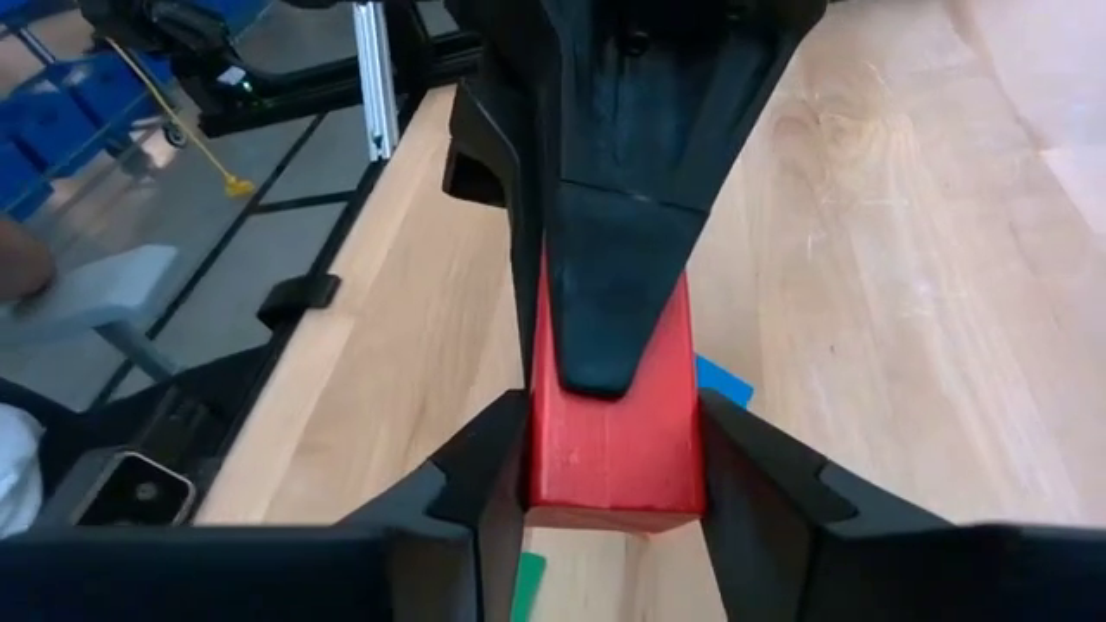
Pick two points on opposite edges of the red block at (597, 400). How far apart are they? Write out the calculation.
Physical span ≈ 2.8 cm
Opposite edges: (532, 398), (694, 405)
Span in the image = √((694 - 532)² + (405 - 398)²) = 162 px
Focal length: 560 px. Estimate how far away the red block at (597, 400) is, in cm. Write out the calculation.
Depth = focal length × physical span / span in the image = 560 × 2.8 / 162 = 9.7 cm
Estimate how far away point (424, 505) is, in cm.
6.3
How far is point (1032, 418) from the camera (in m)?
0.199
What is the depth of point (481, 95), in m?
0.135
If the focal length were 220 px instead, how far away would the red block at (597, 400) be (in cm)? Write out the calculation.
Depth = focal length × physical span / span in the image = 220 × 2.8 / 162 = 3.8 cm
